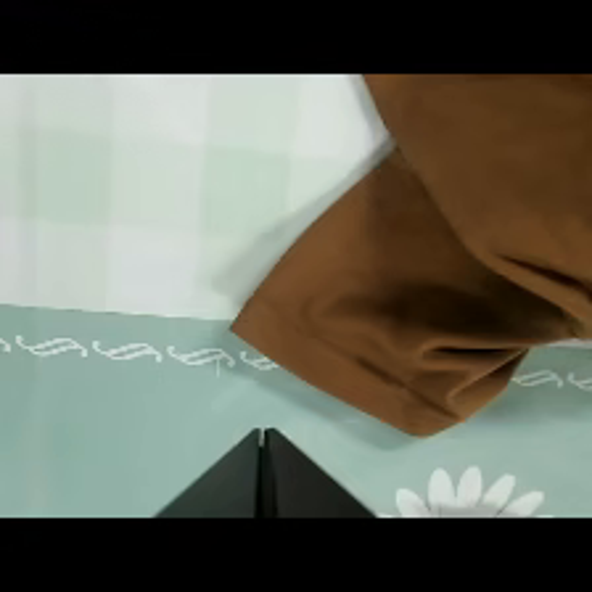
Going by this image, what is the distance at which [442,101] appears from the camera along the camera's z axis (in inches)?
10.74

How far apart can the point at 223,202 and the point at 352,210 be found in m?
0.06

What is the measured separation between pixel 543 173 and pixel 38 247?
23.2 centimetres

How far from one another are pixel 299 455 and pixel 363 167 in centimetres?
17.3

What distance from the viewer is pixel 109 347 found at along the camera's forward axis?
0.997ft

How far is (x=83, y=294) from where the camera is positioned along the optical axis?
294mm

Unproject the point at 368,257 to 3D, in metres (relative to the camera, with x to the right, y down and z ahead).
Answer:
(0.055, -0.035, 0.296)

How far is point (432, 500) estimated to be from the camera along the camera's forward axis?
0.35 meters

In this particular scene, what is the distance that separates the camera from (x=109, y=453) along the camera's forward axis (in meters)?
0.32

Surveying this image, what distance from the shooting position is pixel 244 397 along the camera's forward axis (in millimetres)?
321

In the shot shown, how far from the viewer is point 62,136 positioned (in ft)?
0.89

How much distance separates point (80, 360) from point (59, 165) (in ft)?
0.31

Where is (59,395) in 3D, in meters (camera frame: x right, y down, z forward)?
(-0.101, 0.034, 0.309)

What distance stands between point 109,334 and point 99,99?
0.360ft

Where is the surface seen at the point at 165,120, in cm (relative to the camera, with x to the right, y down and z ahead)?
(-4.2, -9.5, 27.5)

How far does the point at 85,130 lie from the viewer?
27.2cm

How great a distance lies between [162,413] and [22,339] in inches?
3.11

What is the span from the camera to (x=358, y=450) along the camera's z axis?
0.34 m
